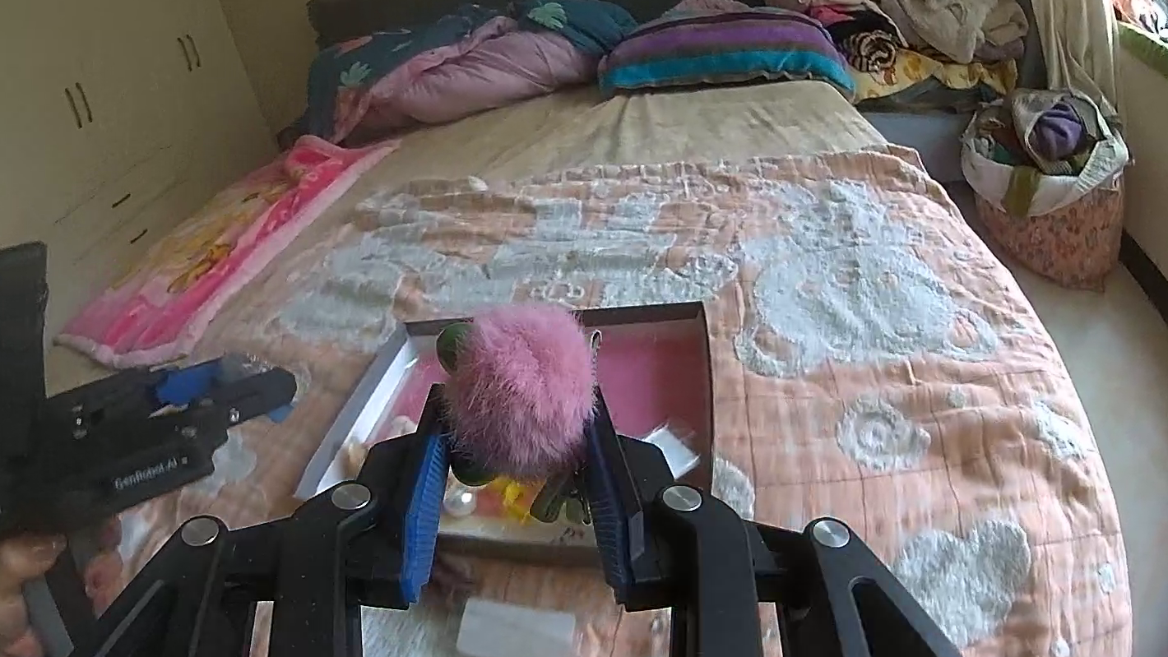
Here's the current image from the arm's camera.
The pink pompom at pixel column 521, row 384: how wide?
3.1 centimetres

